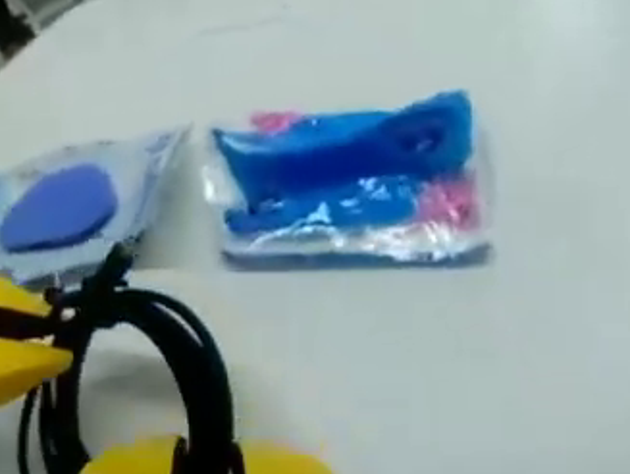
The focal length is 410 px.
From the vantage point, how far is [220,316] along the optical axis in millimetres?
182

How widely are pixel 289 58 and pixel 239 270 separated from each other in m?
0.220

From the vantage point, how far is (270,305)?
0.599ft

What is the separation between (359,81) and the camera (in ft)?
0.949

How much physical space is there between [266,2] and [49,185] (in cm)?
35.5

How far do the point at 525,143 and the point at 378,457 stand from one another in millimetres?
191

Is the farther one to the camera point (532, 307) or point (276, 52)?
point (276, 52)

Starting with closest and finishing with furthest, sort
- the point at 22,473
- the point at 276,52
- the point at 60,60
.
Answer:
the point at 22,473 < the point at 276,52 < the point at 60,60

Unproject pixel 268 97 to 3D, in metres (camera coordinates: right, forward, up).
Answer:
(-0.031, 0.297, 0.106)

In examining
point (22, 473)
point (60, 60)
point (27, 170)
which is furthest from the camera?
point (60, 60)

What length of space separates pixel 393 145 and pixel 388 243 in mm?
47

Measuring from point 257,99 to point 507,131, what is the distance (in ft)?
0.600

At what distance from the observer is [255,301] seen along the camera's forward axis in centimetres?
18.5

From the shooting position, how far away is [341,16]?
0.379 meters

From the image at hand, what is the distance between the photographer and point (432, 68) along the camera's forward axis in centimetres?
28.6

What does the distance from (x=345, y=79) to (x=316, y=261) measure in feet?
0.539

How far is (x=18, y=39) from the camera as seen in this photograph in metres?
2.478

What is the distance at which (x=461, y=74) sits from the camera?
27.6 centimetres

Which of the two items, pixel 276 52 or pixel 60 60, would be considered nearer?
pixel 276 52

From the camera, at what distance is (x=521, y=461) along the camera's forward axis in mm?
121

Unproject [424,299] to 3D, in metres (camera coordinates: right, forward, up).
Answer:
(0.048, 0.171, -0.026)

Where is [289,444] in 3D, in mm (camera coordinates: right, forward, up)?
(-6, 140, -77)
